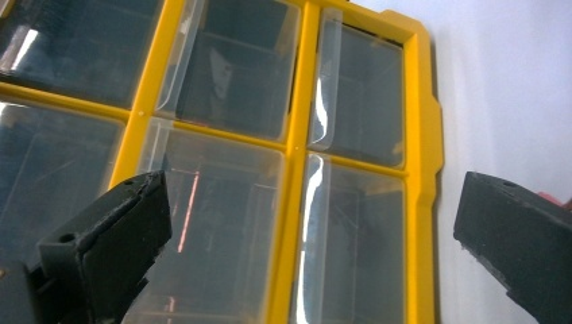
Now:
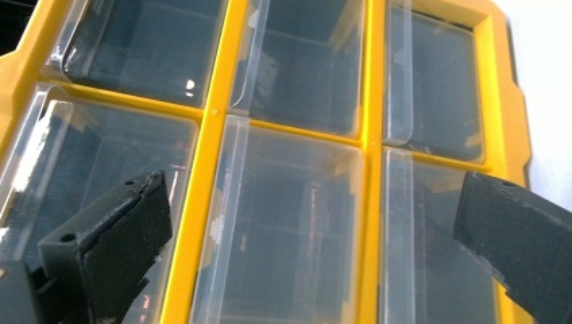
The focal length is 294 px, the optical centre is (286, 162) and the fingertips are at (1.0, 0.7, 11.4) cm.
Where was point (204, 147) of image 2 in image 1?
[127, 148]
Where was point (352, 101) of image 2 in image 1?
[282, 108]
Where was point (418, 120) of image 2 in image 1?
[357, 127]
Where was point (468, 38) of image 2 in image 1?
[399, 53]
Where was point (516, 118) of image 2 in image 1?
[433, 128]
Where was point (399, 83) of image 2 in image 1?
[326, 92]
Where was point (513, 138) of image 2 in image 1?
[428, 147]
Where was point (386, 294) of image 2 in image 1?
[299, 291]
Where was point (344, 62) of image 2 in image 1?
[284, 70]
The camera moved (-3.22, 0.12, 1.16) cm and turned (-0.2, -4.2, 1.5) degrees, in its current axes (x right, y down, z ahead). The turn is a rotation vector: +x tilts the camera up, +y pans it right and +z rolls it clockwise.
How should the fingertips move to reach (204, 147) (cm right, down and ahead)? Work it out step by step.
In image 1: (127, 148)
Lens distortion: small
With the camera's turn undone = (127, 148) rotated by (0.2, 4.2, -1.5) degrees = (154, 151)
Parallax in x = 154 - 204 = -50 px
Pixels from centre = 154 - 286 = -132 px
Depth = (focal length * move right - pixels from centre * move ahead) / parallax = (294 * (-3.22) - (-132) * 1.16) / (-50) = (-946.68 - (-153.12)) / (-50) = -793.56 / (-50) = 15.9 cm
Right of the camera = (x - centre x) * depth / focal length = (204 - 286) * 15.9 / 294 = -4.4 cm
Down from the camera = (y - centre y) * depth / focal length = (147 - 162) * 15.9 / 294 = -0.8 cm
Offset = (right, down, depth) - fingertips = (-4.4, -0.8, 15.9) - (1.0, 0.7, 11.4) = (-5.4, -1.5, 4.5) cm
Would the fingertips close on that exact spot? no
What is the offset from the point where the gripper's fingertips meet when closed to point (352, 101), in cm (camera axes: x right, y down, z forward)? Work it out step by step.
In image 1: (282, 108)
Lens distortion: small
With the camera's turn undone = (282, 108) rotated by (0.2, 4.2, -1.5) degrees = (302, 107)
Parallax in x = 302 - 352 = -50 px
Pixels from centre = 302 - 286 = 16 px
Depth = (focal length * move right - pixels from centre * move ahead) / parallax = (294 * (-3.22) - 16 * 1.16) / (-50) = (-946.68 - 18.56) / (-50) = -965.24 / (-50) = 19.3 cm
Right of the camera = (x - centre x) * depth / focal length = (352 - 286) * 19.3 / 294 = 4.3 cm
Down from the camera = (y - centre y) * depth / focal length = (101 - 162) * 19.3 / 294 = -4.0 cm
Offset = (right, down, depth) - fingertips = (4.3, -4.0, 19.3) - (1.0, 0.7, 11.4) = (3.3, -4.7, 7.9) cm
Would the fingertips close on that exact spot? no
